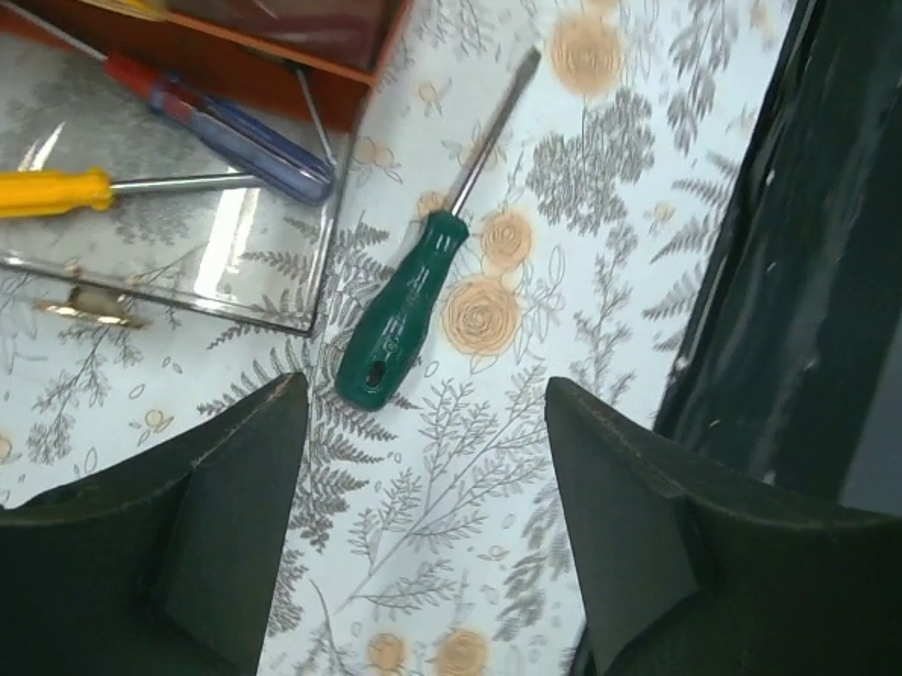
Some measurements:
Question: From the camera's view, the green screwdriver seen at (397, 320) is on which side of the yellow screwdriver seen at (34, 193): left or right? Format: JSON
Answer: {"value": "right"}

Question: Tap the green screwdriver seen at (397, 320) on its left side, camera view. Does the green screwdriver seen at (397, 320) end up farther or closer, relative to the yellow screwdriver seen at (34, 193)? Format: JSON
Answer: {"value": "farther"}

Question: Scanning upward from the bottom edge of the image, which of the green screwdriver seen at (397, 320) or the blue-and-red screwdriver seen at (238, 138) do you hit last? Format: JSON
Answer: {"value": "the blue-and-red screwdriver"}

Question: In the camera view, which side of the blue-and-red screwdriver seen at (238, 138), right or left, faces toward the gripper? Format: JSON
Answer: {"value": "right"}

Question: Which direction, right or left, would you tug the blue-and-red screwdriver seen at (238, 138) to get it nearer the middle of the image? Format: JSON
Answer: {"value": "right"}

